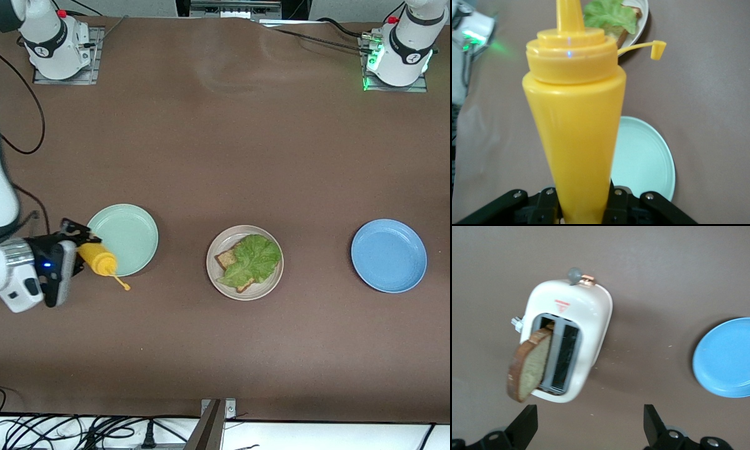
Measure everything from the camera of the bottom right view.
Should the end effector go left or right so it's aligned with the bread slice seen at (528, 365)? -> For the bread slice seen at (528, 365), it's left.
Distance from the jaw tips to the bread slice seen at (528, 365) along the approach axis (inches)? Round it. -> Approx. 4 inches.
